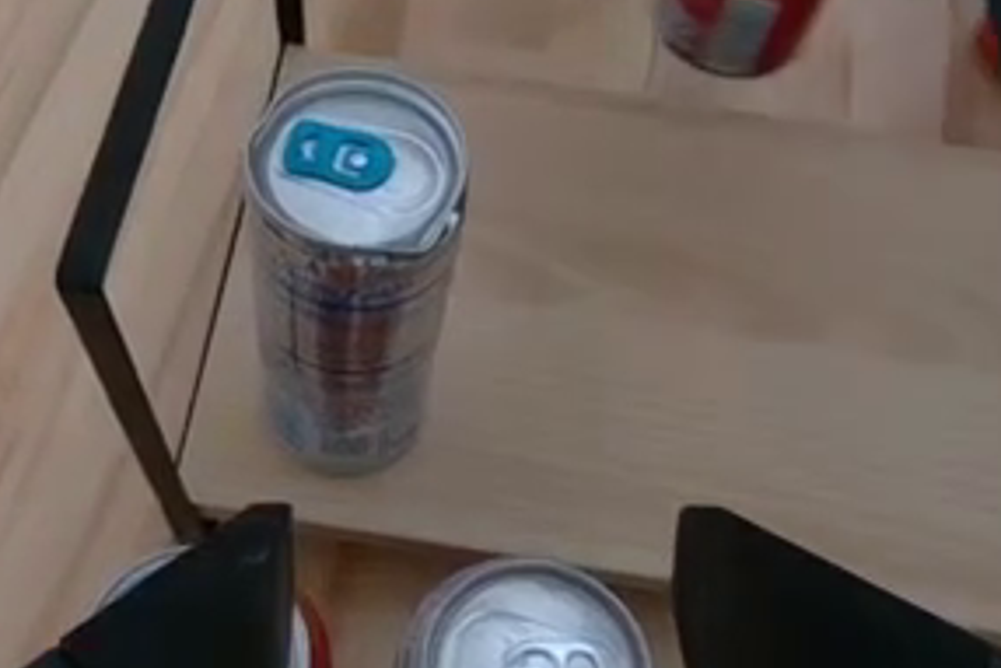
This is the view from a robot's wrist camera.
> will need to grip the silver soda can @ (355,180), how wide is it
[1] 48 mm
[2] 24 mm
1
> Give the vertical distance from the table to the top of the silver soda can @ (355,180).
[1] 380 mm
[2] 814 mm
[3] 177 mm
3
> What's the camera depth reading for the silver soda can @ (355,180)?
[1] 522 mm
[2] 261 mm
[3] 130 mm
2
